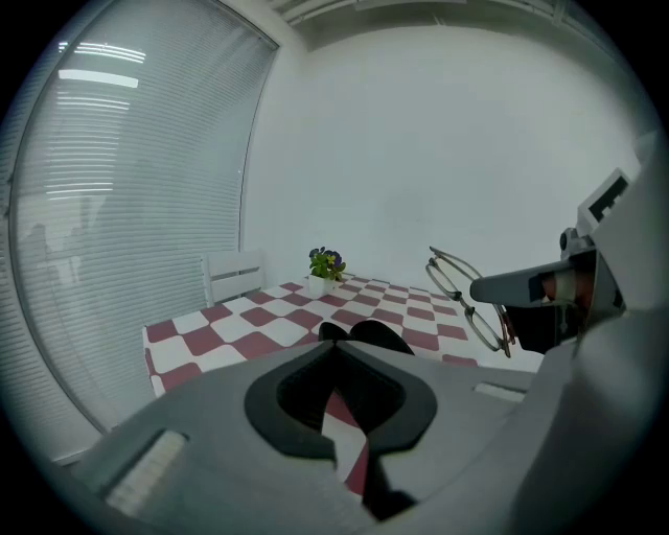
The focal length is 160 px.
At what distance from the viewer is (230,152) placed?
60.7 centimetres

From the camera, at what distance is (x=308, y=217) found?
2.856 ft

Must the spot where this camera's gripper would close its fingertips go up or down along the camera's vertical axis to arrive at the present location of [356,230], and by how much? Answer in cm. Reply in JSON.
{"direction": "up", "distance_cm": 23.4}

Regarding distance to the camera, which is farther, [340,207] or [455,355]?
[340,207]

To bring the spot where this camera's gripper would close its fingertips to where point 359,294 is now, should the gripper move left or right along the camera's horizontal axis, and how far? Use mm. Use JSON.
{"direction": "right", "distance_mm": 79}

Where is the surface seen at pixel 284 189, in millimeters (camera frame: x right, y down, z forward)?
(-313, -489, 915)

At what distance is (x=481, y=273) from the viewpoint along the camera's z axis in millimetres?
533

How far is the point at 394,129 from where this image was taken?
23.10 inches

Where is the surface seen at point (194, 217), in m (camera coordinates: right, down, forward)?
(-0.627, -0.222, 0.557)

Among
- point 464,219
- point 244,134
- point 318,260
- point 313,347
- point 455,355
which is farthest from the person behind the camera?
point 244,134

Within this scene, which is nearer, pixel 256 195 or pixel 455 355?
pixel 455 355

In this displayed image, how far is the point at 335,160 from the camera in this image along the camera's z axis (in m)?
0.74

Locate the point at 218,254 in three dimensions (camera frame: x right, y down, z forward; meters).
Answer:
(-0.540, -0.059, 0.643)

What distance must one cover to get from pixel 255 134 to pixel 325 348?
1073 mm

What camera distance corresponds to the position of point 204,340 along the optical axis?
0.759ft

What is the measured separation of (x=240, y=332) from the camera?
276 mm

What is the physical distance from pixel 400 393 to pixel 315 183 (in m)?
0.93

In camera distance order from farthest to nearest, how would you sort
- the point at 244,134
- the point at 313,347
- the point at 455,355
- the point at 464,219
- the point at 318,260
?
the point at 244,134
the point at 464,219
the point at 318,260
the point at 455,355
the point at 313,347

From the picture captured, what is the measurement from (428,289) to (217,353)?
765 millimetres

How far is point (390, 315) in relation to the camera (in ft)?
1.35

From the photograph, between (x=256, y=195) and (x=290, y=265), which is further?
(x=290, y=265)

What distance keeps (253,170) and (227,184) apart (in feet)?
0.56

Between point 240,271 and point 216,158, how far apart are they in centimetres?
59.7

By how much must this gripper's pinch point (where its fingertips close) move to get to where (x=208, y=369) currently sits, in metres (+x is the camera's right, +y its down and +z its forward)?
(-0.197, 0.101, 0.065)

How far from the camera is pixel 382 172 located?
0.66 metres

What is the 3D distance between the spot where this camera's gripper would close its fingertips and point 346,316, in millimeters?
292

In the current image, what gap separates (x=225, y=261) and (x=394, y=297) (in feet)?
2.51
